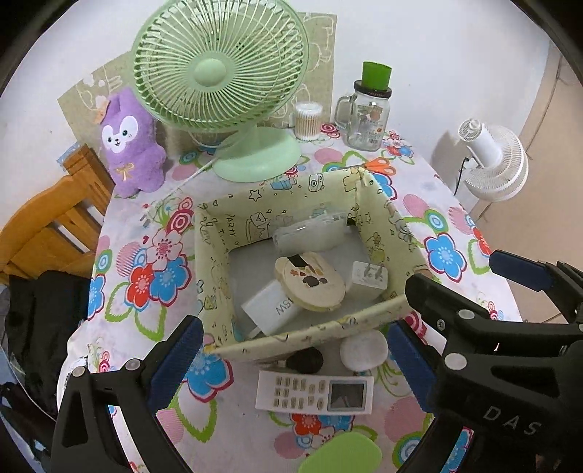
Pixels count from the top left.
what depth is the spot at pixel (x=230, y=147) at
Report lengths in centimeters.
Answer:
Roughly 36.8 centimeters
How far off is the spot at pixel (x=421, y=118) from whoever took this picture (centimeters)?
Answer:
Roughly 50.7 centimeters
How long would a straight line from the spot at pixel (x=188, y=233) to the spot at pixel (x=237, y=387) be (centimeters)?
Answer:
Roughly 23.1 centimeters
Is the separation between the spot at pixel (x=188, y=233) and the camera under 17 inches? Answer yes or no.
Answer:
Yes
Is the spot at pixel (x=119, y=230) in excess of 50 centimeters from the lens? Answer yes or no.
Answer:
No
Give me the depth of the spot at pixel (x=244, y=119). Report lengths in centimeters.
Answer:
Roughly 25.1 centimeters
